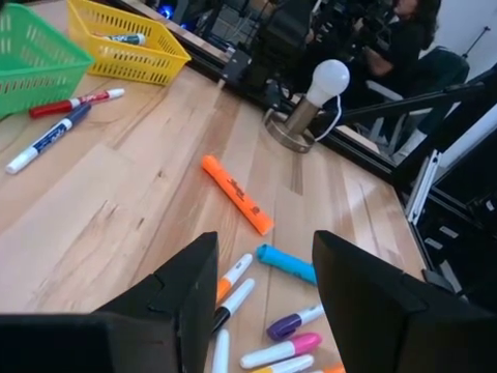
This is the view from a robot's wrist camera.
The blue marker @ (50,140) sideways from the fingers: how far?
Left 18.9 centimeters.

